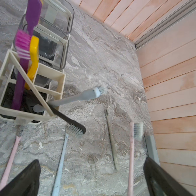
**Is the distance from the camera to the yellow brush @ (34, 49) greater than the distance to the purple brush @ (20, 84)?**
No

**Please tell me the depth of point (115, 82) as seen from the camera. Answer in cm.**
~44.8cm

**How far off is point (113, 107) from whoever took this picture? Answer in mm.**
~401mm

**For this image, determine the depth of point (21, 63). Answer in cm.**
~14.1cm

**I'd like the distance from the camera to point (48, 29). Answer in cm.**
~18.6cm

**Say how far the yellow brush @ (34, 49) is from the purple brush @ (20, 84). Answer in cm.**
~11.0cm

